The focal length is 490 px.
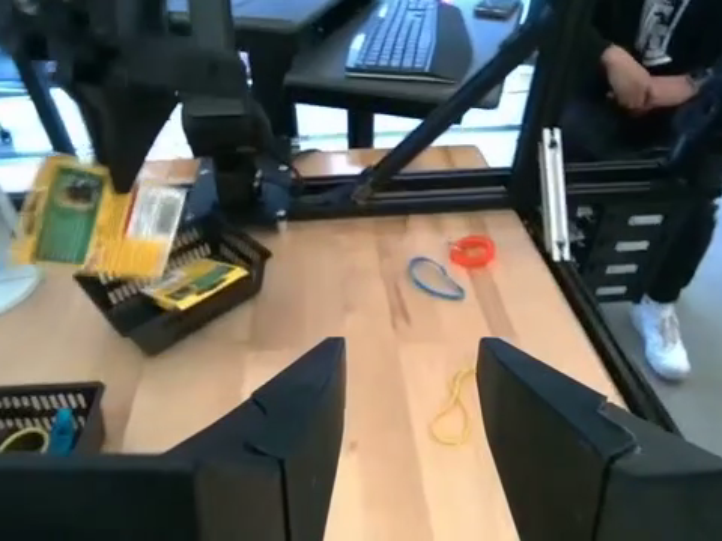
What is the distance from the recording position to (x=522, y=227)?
2.018ft

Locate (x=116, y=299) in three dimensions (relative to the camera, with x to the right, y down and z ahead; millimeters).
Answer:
(-240, 29, 478)

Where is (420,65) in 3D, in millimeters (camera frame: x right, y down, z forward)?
(97, -337, 800)

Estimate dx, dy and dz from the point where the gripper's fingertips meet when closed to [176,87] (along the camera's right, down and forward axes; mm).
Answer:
(-110, -118, 153)

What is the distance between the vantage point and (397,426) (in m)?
0.40

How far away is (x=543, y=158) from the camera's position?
0.57 metres

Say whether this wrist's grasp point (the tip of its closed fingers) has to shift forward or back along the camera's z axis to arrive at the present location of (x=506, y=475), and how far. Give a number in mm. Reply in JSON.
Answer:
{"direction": "back", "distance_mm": 20}

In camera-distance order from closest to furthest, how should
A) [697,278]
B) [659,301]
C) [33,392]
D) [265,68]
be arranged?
[33,392] → [265,68] → [659,301] → [697,278]

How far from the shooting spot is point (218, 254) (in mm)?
538

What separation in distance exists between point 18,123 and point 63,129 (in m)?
1.01

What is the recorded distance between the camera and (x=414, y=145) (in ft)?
1.85

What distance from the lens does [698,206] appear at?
653 millimetres

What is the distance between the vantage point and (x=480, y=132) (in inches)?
97.44

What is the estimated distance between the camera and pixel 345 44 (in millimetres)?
902

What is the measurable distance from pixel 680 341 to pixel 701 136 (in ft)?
3.53

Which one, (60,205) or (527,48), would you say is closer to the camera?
(60,205)

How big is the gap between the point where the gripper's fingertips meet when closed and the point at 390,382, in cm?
33.7

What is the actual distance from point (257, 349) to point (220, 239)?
14.4 cm

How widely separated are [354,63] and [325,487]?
821 millimetres

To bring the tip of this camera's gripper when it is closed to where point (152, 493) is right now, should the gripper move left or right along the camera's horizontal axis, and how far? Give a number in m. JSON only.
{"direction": "left", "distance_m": 0.026}

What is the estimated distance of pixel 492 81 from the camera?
53.1cm

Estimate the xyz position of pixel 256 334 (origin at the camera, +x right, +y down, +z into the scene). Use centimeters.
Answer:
(-10.3, 6.3, 47.9)

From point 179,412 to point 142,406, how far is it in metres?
0.03

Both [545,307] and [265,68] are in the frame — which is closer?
[545,307]

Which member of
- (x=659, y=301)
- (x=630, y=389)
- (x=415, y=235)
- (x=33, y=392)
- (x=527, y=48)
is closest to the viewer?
(x=33, y=392)

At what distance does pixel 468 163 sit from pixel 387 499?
520 mm
